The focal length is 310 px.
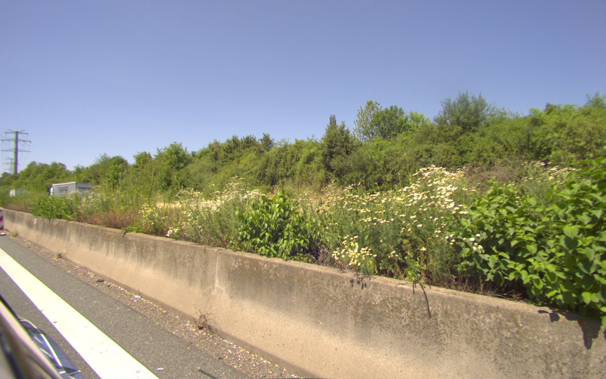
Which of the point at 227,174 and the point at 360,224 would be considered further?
the point at 227,174

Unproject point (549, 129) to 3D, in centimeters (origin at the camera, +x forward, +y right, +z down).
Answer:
(2207, 1765, -398)

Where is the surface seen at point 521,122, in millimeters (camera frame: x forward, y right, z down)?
(24699, 17499, -5050)

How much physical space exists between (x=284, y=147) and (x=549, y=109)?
82.5 feet

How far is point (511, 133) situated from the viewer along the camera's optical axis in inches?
946

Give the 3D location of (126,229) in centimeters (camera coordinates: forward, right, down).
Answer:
(545, -298, 68)

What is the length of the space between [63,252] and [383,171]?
2453 centimetres

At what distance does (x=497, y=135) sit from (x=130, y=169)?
234ft

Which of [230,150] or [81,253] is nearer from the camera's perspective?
[81,253]

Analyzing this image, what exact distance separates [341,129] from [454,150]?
12018mm

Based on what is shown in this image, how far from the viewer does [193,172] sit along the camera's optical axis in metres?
46.8

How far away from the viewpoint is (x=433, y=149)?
2730 centimetres

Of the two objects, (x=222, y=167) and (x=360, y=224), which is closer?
(x=360, y=224)

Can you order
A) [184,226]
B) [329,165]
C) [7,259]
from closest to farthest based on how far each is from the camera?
[184,226] → [7,259] → [329,165]

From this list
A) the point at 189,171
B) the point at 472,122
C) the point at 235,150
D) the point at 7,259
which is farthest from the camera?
the point at 189,171

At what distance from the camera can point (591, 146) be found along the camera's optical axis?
19976 millimetres

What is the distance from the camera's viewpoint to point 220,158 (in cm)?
4770

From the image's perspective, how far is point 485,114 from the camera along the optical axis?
86.5 ft

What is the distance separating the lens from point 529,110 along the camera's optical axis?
23443 millimetres

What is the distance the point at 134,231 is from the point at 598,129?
1042 inches

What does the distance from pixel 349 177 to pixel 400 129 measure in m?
17.9

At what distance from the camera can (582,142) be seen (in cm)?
1961

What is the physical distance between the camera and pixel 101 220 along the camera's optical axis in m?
6.57
